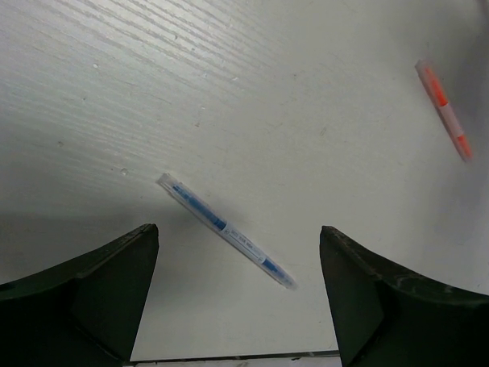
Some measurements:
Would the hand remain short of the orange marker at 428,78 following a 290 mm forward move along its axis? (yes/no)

No.

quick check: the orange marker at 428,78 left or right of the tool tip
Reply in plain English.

Relative to the gripper, the orange marker at 428,78 is on the right.

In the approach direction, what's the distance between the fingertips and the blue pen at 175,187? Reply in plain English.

Measured along the approach axis, the fingertips are short of the blue pen at 175,187 by 0.046 m.

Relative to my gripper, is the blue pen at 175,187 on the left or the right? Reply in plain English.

The lateral correction needed for the blue pen at 175,187 is to the left.

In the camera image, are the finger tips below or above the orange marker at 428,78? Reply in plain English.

In the camera image, the finger tips are below the orange marker at 428,78.

